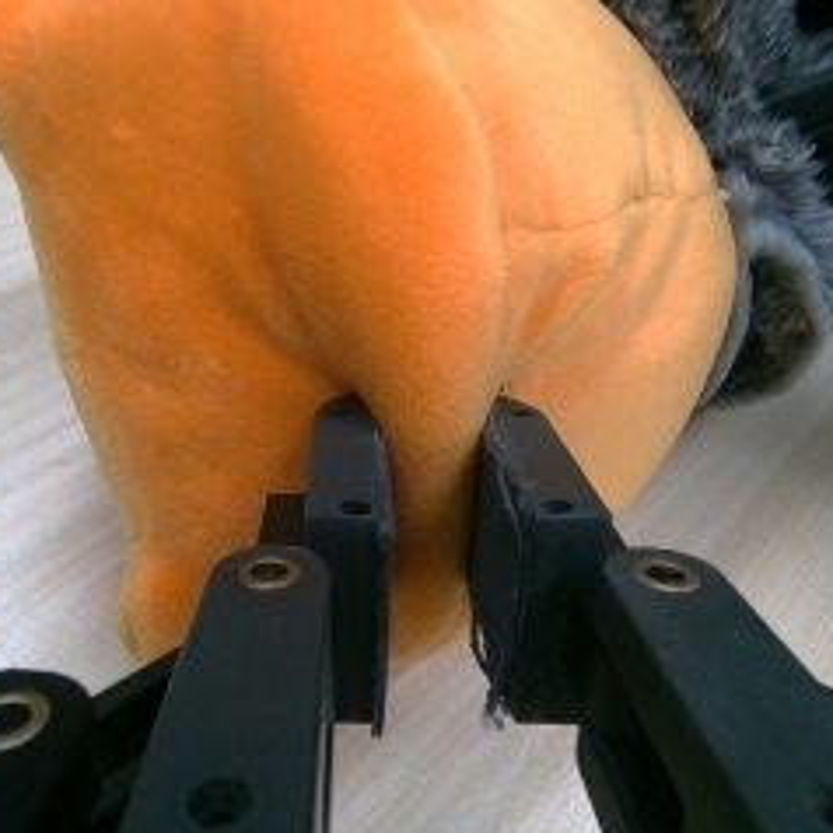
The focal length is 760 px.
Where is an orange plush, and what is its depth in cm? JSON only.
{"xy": [369, 197], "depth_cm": 8.0}
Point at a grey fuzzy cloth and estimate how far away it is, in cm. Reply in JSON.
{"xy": [817, 229], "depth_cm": 15.6}
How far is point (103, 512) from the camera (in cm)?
16.0
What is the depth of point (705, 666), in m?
0.06
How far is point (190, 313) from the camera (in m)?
0.10
